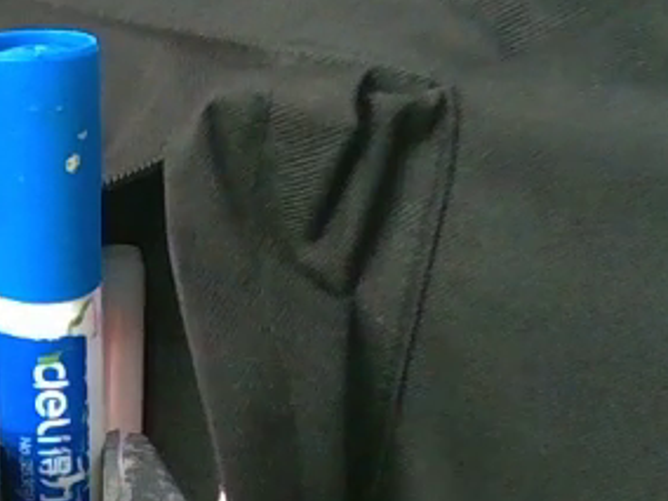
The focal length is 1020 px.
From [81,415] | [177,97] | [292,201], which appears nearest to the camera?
[81,415]

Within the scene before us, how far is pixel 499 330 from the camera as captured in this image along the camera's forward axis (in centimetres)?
22.2

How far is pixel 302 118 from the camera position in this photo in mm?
214

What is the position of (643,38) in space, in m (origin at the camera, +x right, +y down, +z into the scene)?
(0.061, -0.043, 0.231)

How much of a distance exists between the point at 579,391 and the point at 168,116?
10.7 cm

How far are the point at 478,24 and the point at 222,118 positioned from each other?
0.07 metres

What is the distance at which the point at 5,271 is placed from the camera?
0.12 m

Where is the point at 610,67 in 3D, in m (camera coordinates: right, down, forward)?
(0.055, -0.037, 0.231)

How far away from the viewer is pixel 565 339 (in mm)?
219

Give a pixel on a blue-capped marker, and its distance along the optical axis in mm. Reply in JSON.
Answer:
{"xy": [31, 208], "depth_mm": 117}

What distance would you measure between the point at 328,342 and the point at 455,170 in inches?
1.77

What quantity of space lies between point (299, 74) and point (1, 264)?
122mm

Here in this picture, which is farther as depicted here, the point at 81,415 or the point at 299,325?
the point at 299,325

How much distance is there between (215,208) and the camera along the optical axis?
210 mm

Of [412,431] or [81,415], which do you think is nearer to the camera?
[81,415]

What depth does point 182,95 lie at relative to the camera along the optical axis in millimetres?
243

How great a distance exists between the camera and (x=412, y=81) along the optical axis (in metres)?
0.23

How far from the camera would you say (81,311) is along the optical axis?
0.408 feet
